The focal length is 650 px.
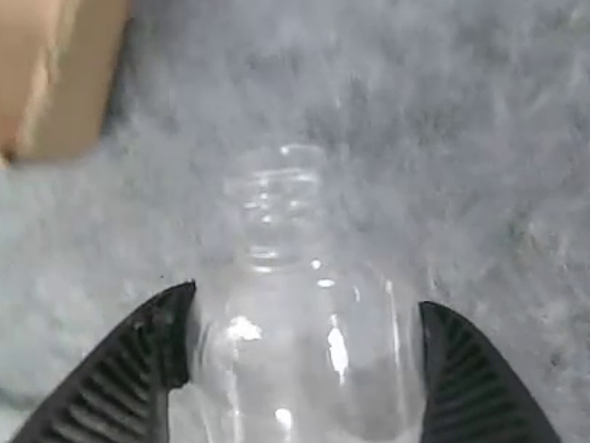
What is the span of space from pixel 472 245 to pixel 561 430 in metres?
0.06

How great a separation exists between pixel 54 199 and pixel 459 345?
13.0 centimetres

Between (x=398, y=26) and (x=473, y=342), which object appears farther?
(x=398, y=26)

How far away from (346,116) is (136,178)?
0.06 metres

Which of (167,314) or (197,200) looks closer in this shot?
(167,314)

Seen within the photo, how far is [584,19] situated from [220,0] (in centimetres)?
10.3

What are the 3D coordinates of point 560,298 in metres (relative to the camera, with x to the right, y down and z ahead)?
(0.079, 0.023, 0.191)

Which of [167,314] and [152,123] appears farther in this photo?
[152,123]

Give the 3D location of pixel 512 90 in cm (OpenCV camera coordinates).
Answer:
(6.2, -3.7, 18.4)

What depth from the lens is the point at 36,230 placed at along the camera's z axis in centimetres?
19.5

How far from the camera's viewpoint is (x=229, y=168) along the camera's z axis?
19.0cm

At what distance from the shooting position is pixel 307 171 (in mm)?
189

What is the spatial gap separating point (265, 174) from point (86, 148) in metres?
0.05

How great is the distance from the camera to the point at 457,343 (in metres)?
0.11

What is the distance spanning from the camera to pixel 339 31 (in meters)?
0.18

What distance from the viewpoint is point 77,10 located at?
14.0 cm

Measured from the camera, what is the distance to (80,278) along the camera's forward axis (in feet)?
0.64

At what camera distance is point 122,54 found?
0.614ft

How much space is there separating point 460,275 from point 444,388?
9.2 centimetres

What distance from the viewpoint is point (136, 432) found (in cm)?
9.8

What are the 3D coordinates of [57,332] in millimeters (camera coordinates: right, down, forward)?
(-71, 33, 198)
